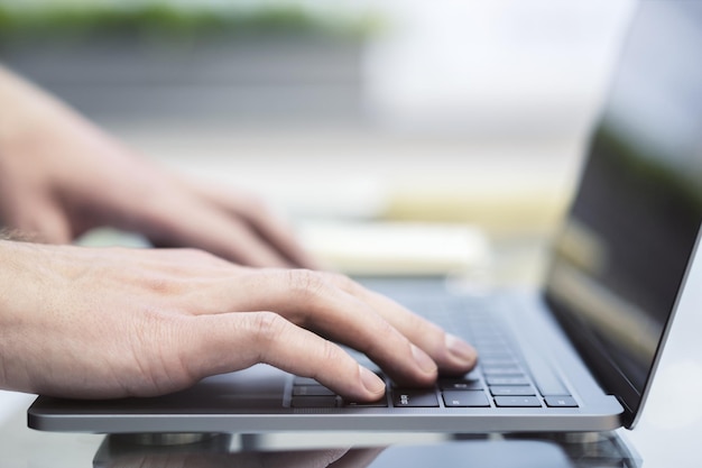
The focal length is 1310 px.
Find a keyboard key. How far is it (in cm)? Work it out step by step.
Pixel: (517, 402)
Opposite edges: (495, 401), (541, 402)
Apparent size = √((541 - 495)² + (402 - 401)²) = 46 px
Real size ≈ 1.7 cm
Depth = focal length · real size / apparent size = 1310 · 1.7 / 46 = 48.4 cm
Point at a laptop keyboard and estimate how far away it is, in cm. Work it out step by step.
Pixel: (468, 388)
Opposite edges: (288, 395), (548, 370)
Apparent size = √((548 - 288)² + (395 - 370)²) = 261 px
Real size ≈ 10.2 cm
Depth = focal length · real size / apparent size = 1310 · 10.2 / 261 = 51.2 cm
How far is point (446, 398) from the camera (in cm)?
49.1
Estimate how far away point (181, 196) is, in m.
0.737
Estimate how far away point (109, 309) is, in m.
0.489
